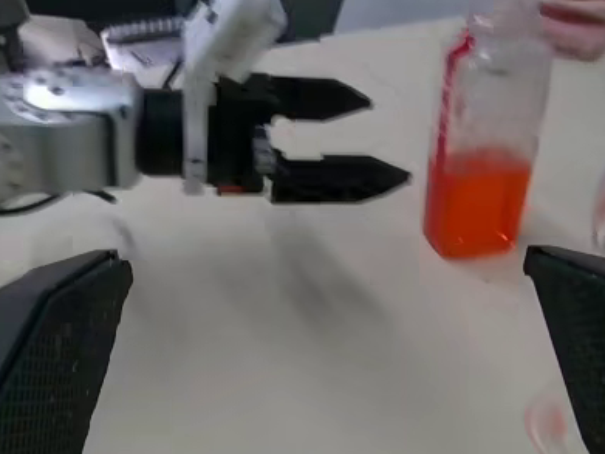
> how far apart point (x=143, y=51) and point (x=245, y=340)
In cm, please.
84.4
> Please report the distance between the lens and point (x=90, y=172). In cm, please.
31.0
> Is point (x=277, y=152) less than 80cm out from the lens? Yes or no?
Yes
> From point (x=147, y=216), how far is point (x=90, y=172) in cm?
13.4
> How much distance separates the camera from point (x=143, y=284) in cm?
37.4
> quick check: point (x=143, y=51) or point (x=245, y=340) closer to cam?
point (x=245, y=340)
